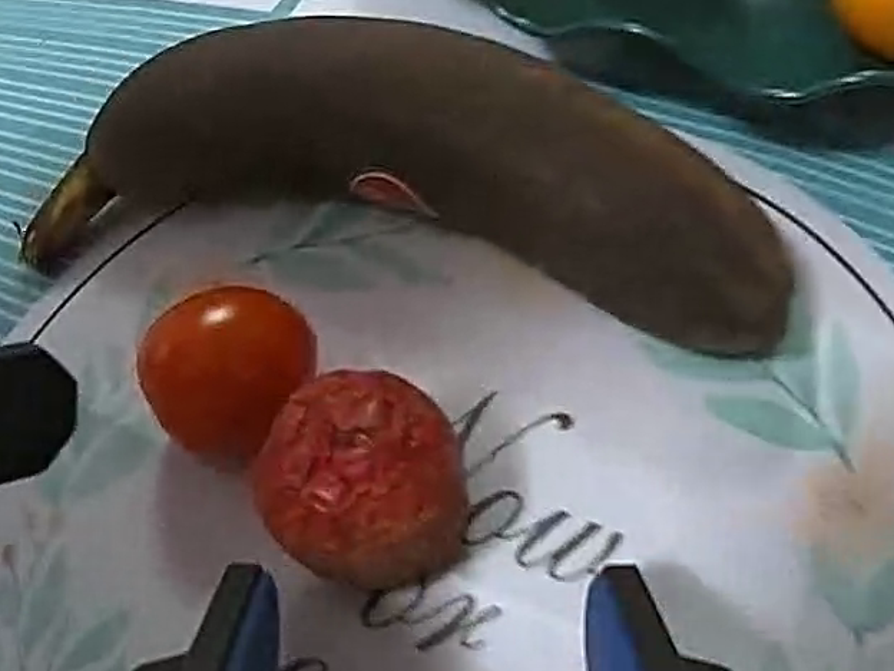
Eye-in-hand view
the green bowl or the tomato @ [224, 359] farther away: green bowl
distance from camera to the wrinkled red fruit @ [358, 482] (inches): 5
